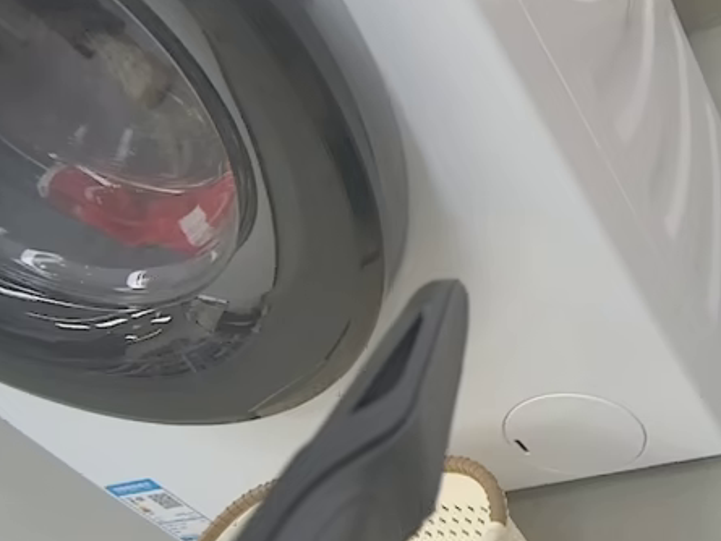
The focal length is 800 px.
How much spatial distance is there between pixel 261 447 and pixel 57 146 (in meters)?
0.284

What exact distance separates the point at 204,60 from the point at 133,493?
0.533m

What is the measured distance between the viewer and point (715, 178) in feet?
2.420

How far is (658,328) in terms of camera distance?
48.8 centimetres

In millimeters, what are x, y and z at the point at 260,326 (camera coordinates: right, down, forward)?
(-61, 36, 555)

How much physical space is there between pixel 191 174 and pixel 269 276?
3.42 inches

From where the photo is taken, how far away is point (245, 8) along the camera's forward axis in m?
0.383

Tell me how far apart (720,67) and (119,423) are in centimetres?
84.0

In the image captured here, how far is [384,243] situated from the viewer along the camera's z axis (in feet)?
1.504

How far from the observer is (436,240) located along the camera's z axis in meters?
0.491

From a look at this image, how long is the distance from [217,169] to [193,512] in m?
0.429

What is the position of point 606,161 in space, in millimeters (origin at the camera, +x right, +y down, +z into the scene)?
(149, -68, 477)

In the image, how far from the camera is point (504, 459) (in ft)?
2.092

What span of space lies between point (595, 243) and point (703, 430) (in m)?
0.197

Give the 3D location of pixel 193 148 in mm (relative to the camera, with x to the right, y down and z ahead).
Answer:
(-97, -75, 532)

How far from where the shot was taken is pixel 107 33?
481mm

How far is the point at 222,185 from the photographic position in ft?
1.774

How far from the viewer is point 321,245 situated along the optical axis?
47.3 cm
